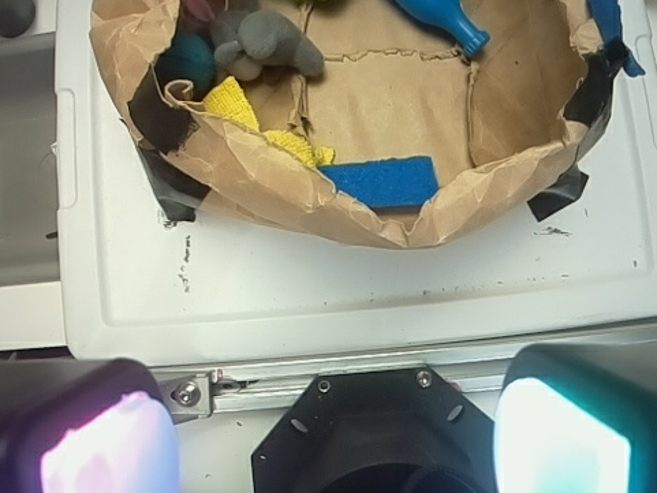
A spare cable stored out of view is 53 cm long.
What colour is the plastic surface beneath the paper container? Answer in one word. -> White
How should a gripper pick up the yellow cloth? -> Pinch a raised fold of the fabric and lift it slowly so that it doesn't snag on the paper.
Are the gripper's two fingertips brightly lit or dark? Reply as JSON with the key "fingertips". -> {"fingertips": "brightly lit"}
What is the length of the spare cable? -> 53 cm
Guess how far the crumpled brown paper bag at (355, 213) is from the lens. Measure in millimetres. -> Roughly 156 millimetres.
